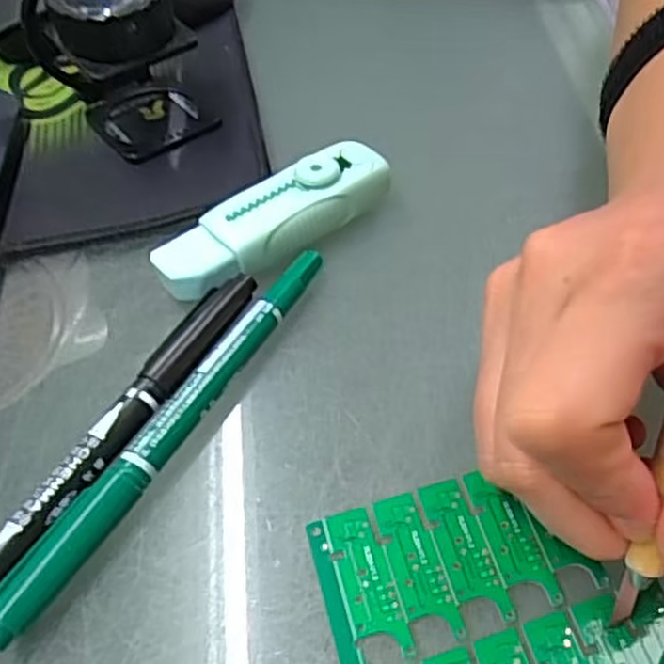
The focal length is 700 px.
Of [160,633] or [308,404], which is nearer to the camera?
[160,633]

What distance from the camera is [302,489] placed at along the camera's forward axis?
195 mm

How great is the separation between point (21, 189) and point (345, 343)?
14.3cm

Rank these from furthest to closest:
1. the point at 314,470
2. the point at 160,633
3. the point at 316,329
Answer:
the point at 316,329 > the point at 314,470 > the point at 160,633

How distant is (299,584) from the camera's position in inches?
7.00

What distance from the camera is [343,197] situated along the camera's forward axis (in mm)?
253

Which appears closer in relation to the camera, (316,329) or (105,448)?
(105,448)

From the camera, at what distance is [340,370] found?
0.729 feet

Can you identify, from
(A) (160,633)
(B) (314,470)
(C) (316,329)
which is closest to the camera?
(A) (160,633)

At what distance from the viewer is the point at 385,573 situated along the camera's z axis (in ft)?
0.57

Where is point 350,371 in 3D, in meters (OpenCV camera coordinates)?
(0.007, 0.013, 0.221)

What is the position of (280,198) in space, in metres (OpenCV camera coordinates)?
(-0.015, -0.044, 0.254)

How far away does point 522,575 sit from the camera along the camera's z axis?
169 millimetres

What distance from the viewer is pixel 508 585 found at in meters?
0.17

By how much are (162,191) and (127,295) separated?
0.05m

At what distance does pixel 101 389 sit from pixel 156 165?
0.346ft

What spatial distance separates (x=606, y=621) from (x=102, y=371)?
0.17 m

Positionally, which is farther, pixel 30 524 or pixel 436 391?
pixel 436 391

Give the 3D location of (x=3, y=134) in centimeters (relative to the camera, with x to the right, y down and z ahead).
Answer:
(-11.9, -7.2, 30.1)

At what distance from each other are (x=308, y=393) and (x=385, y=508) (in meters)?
0.05

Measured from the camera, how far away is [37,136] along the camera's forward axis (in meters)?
0.32

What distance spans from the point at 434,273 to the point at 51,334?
126 mm

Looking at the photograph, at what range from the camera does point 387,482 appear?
0.19m
